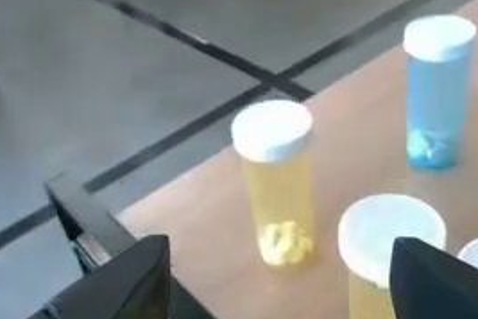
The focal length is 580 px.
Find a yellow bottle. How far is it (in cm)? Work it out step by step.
Pixel: (274, 181)
Opposite edges: (246, 183), (311, 182)
Apparent span = √((311 - 246)² + (183 - 182)²) = 65 px
Real span ≈ 2.3 cm
Distance = focal length × real span / apparent span = 580 × 2.3 / 65 = 20.5 cm
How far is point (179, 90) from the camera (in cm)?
226.6
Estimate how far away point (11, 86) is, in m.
2.494
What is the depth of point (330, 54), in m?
2.318
